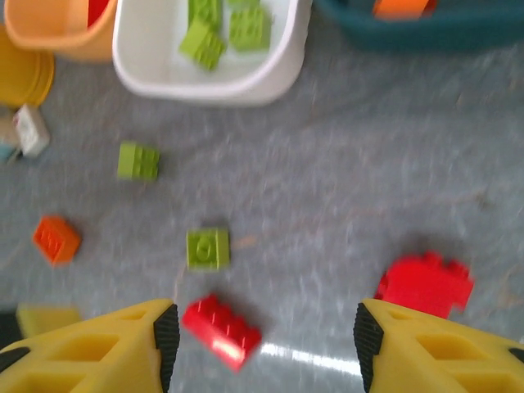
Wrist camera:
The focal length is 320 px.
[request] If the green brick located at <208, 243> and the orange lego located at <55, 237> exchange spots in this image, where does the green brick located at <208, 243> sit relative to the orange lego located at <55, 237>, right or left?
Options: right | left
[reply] left
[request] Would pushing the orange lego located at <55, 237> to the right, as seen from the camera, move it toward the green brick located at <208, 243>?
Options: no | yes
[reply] yes
